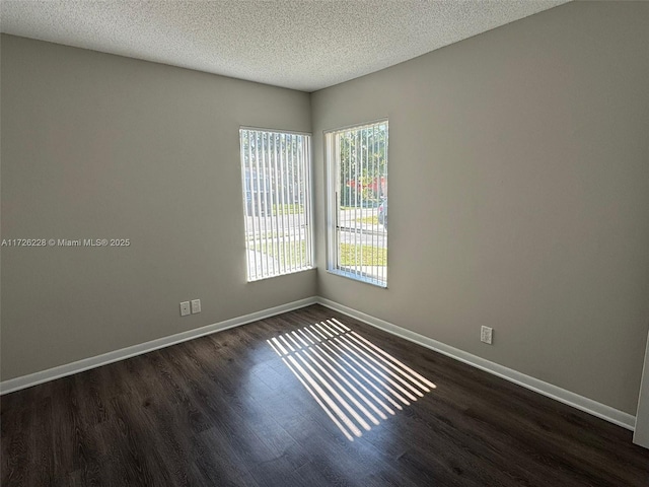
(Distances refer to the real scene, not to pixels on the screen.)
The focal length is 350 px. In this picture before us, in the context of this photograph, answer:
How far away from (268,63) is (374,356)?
268 cm

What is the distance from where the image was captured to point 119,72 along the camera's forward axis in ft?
9.19

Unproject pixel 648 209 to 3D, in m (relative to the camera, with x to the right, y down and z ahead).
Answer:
(1.77, -0.19, 1.91)

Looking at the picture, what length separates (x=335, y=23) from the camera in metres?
2.29

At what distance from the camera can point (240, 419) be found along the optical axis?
224 cm

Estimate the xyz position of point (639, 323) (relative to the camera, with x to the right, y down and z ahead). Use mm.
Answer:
(1802, 456, 2004)

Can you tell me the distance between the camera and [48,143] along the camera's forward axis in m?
2.56

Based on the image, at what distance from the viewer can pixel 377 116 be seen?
3305 millimetres

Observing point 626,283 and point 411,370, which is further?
point 411,370

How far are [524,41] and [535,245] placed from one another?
52.9 inches

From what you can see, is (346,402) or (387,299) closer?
(346,402)

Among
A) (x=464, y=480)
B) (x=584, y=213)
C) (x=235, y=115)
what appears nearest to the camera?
(x=464, y=480)

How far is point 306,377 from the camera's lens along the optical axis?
2.72m

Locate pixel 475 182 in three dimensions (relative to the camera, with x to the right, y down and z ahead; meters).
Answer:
(1.14, -0.47, 2.66)

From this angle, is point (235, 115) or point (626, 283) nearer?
point (626, 283)

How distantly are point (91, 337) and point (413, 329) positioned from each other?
9.10 feet

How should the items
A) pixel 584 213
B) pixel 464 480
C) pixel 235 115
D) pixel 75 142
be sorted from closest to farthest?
pixel 464 480, pixel 584 213, pixel 75 142, pixel 235 115

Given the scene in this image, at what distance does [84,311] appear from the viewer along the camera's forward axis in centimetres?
283

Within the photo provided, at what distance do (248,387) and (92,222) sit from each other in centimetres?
179

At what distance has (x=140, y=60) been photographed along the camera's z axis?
2.89 m

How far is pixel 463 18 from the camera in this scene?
2.26 metres

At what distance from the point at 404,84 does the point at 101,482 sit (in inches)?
135

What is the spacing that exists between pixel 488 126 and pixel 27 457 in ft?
11.6
